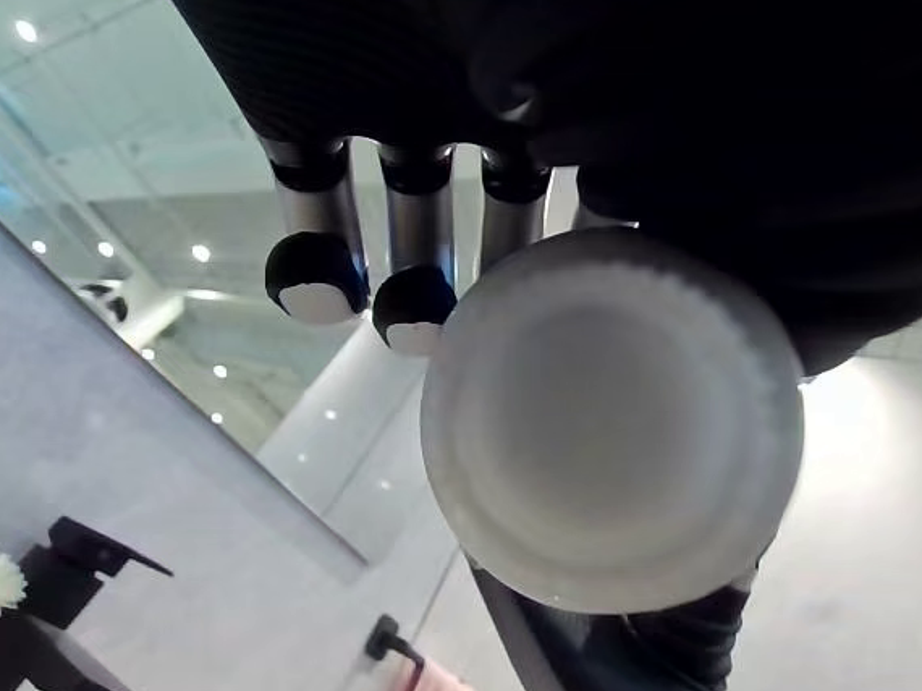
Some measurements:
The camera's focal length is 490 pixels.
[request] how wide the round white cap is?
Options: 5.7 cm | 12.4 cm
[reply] 5.7 cm
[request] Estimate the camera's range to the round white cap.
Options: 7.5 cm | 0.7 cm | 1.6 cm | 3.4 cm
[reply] 7.5 cm
